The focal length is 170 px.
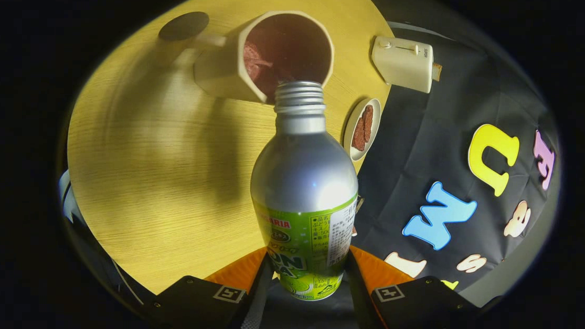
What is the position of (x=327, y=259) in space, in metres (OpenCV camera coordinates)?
(0.021, 0.068, 0.091)

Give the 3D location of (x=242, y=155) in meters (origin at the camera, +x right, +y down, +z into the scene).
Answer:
(-0.074, -0.016, 0.248)

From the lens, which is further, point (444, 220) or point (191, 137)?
point (444, 220)

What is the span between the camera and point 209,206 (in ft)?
0.77

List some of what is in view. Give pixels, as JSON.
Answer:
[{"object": "cup", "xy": [265, 55]}]

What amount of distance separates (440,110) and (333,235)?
2.486 ft

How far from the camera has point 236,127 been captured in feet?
0.73

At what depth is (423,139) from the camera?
0.54 m

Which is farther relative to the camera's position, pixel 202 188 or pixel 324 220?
pixel 202 188

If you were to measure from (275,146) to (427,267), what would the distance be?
98.2 centimetres

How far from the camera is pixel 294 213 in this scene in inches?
3.07

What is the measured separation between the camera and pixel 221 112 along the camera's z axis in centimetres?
20.0

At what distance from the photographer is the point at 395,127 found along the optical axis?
61.0cm

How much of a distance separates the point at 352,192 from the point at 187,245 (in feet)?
0.91

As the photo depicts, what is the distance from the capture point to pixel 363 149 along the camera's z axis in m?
0.50

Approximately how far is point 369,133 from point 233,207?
447mm

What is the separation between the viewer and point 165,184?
0.569ft
